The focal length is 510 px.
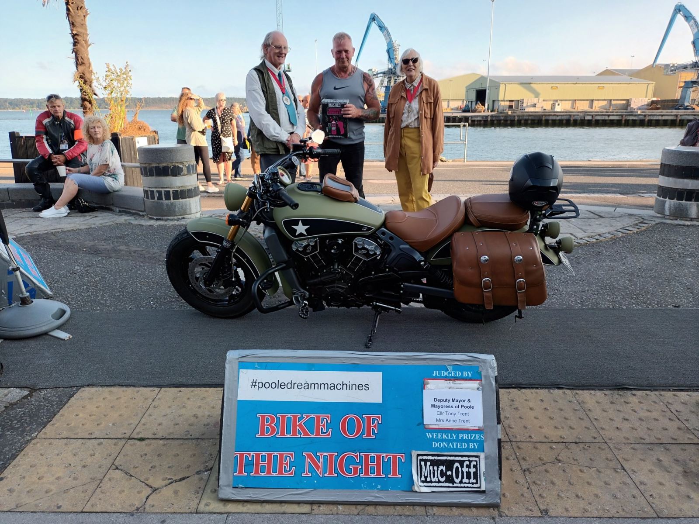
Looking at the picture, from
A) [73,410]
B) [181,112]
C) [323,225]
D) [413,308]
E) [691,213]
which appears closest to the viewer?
[73,410]

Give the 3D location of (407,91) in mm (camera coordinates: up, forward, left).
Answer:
(1761, 5312, -599)

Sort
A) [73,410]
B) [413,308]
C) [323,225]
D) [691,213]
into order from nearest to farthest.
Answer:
[73,410] < [323,225] < [413,308] < [691,213]

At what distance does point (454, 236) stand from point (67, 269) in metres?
4.08

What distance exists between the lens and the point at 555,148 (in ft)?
106

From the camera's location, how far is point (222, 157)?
10195mm

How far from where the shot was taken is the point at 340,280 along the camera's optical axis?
11.5 feet

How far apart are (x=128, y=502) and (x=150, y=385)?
101 centimetres

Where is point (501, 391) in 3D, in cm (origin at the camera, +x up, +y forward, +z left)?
(-75, 298, -88)

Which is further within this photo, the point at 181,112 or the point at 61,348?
the point at 181,112

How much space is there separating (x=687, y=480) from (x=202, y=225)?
3.23 metres

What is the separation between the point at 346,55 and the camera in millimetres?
5039

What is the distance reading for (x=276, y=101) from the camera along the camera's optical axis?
4727 millimetres

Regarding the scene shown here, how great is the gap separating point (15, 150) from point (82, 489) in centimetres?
896

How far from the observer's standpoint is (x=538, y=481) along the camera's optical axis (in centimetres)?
225

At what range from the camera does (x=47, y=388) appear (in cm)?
304

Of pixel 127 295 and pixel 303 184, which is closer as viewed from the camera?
pixel 303 184

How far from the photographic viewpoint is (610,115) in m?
66.8

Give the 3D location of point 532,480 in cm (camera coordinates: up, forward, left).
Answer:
(-96, 226, -81)

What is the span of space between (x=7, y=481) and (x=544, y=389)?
277 cm

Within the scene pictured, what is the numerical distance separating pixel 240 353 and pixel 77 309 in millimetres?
2748

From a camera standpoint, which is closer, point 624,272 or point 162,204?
point 624,272

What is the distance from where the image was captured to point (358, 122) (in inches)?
207
